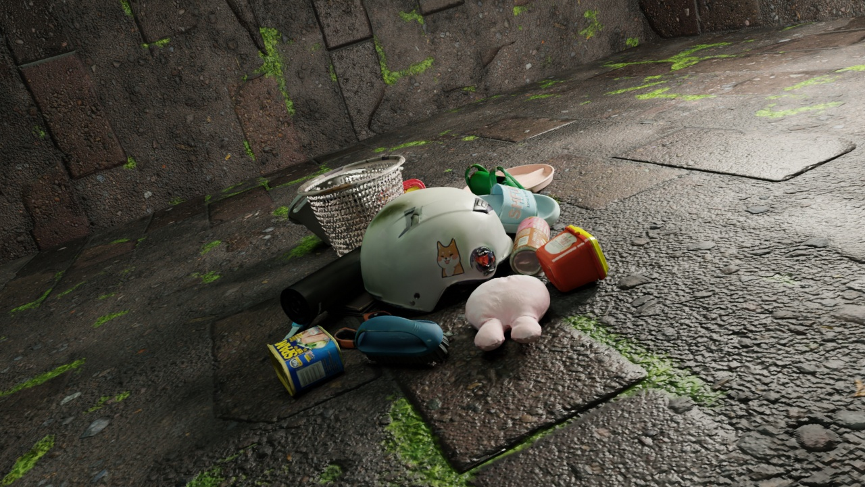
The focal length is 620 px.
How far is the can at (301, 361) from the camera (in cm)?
89.7
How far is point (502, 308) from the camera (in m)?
0.825
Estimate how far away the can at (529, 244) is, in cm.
104.9
